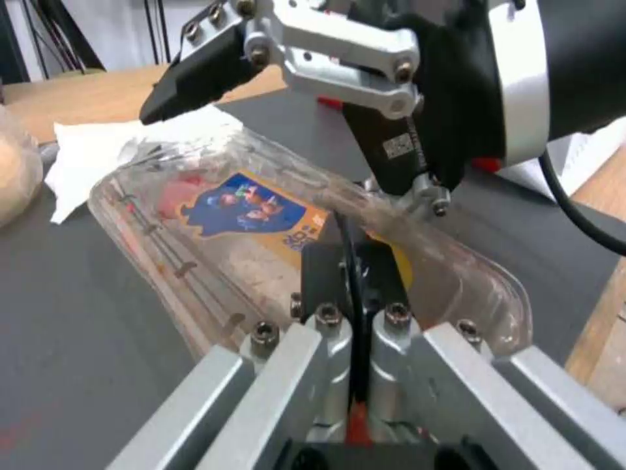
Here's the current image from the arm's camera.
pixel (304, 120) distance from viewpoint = 37 centimetres.
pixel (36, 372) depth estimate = 14 centimetres.
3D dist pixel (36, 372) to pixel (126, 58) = 298 centimetres.
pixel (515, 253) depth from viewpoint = 20 centimetres.
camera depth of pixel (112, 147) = 27 centimetres.
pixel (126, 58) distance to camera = 253 centimetres.
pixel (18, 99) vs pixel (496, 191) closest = Pixel (496, 191).
